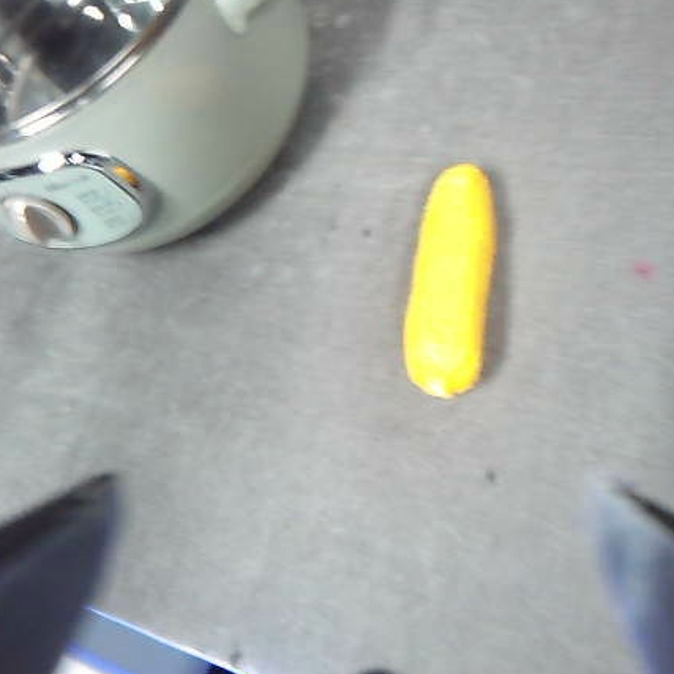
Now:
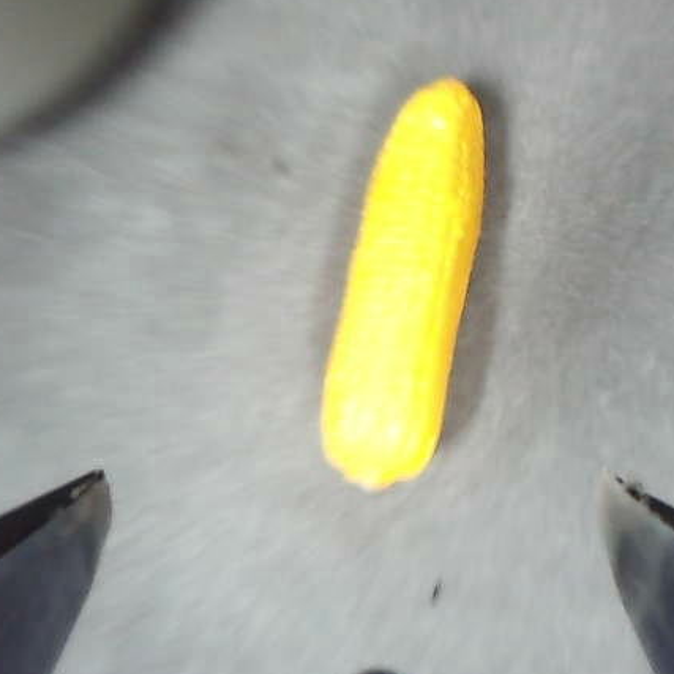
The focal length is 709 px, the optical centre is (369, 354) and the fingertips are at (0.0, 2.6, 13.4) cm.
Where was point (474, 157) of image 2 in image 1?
[485, 198]
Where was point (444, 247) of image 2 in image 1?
[472, 243]
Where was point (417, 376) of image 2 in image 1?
[464, 315]
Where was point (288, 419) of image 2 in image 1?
[381, 379]
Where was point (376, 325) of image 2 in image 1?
[434, 291]
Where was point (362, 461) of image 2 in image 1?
[432, 373]
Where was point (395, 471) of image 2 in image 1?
[454, 381]
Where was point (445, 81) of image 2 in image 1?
[463, 164]
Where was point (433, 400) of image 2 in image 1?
[473, 332]
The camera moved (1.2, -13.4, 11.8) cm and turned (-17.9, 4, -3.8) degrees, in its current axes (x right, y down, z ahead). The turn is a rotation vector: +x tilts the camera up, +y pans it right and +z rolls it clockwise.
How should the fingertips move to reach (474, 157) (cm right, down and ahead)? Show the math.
In image 1: (485, 198)
Lens distortion: small
Corrected for the turn = (485, 198) rotated by (17.9, -4, 3.8) degrees = (465, -49)
Shift in y = -49 - 157 = -206 px
Pixels from centre = -49 - 354 = -403 px
Depth = (focal length * move down - pixels from centre * move ahead) / shift = (709 * (-13.4) - (-403) * 11.8) / (-206) = (-9500.6 - (-4755.4)) / (-206) = -4745.2 / (-206) = 23.0 cm
Right of the camera = (x - centre x) * depth / focal length = (474 - 369) * 23.0 / 709 = 3.4 cm
Down from the camera = (y - centre y) * depth / focal length = (157 - 354) * 23.0 / 709 = -6.4 cm
Offset = (right, down, depth) - fingertips = (3.4, -6.4, 23.0) - (0.0, 2.6, 13.4) = (3.4, -9.0, 9.6) cm
Would the fingertips close on that exact spot? no
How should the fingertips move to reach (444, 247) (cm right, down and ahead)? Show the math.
In image 1: (472, 243)
Lens distortion: small
Corrected for the turn = (472, 243) rotated by (17.9, -4, 3.8) degrees = (445, 5)
Shift in y = 5 - 247 = -242 px
Pixels from centre = 5 - 354 = -349 px
Depth = (focal length * move down - pixels from centre * move ahead) / shift = (709 * (-13.4) - (-349) * 11.8) / (-242) = (-9500.6 - (-4118.2)) / (-242) = -5382.4 / (-242) = 22.2 cm
Right of the camera = (x - centre x) * depth / focal length = (444 - 369) * 22.2 / 709 = 2.3 cm
Down from the camera = (y - centre y) * depth / focal length = (247 - 354) * 22.2 / 709 = -3.4 cm
Offset = (right, down, depth) - fingertips = (2.3, -3.4, 22.2) - (0.0, 2.6, 13.4) = (2.3, -6.0, 8.8) cm
Would the fingertips close on that exact spot? no
